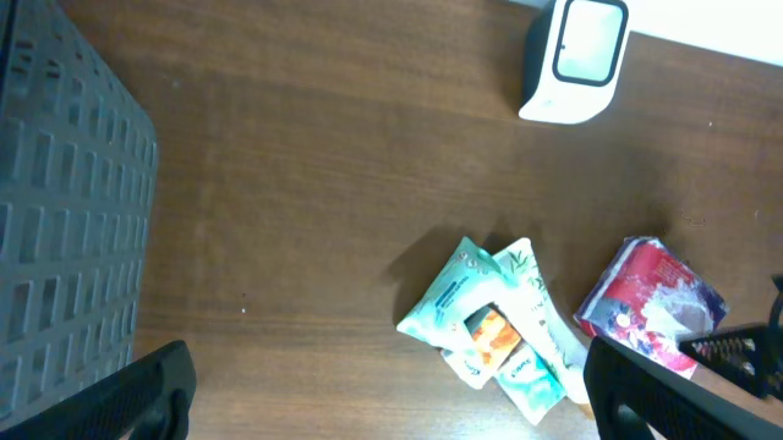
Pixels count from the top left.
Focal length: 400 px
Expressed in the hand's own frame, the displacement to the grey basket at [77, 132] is 18cm to the left, 2cm up and 15cm forward.
